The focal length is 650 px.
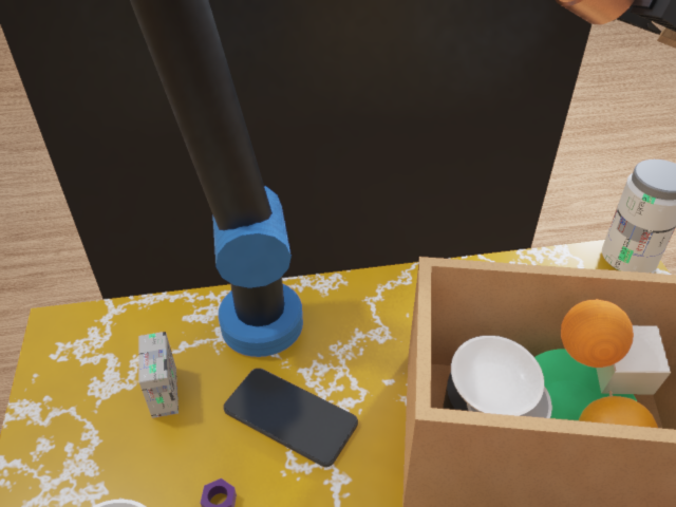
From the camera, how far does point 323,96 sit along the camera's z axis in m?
1.07

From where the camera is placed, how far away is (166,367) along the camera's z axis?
711mm

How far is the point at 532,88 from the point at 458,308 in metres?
0.57

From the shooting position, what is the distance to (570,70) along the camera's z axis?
111.2 cm

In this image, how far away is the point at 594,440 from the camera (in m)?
0.54

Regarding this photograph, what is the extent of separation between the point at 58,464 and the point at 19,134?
193.0 cm

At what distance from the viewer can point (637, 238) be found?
86.3 cm

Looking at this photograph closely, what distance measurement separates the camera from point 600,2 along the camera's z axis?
0.57 meters

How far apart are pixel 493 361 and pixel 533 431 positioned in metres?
0.14

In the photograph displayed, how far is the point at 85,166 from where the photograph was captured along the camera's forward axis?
3.559 ft

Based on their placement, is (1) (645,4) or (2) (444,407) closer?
(1) (645,4)

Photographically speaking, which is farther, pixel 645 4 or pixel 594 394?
pixel 594 394

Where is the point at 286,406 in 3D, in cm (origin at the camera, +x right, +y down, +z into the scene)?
(-5.9, 17.6, 74.6)

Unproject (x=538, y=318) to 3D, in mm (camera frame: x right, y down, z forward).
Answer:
(222, 72, 719)

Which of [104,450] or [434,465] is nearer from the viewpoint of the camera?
[434,465]

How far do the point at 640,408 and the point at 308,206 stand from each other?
73.2cm

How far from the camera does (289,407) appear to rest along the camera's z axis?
745 millimetres
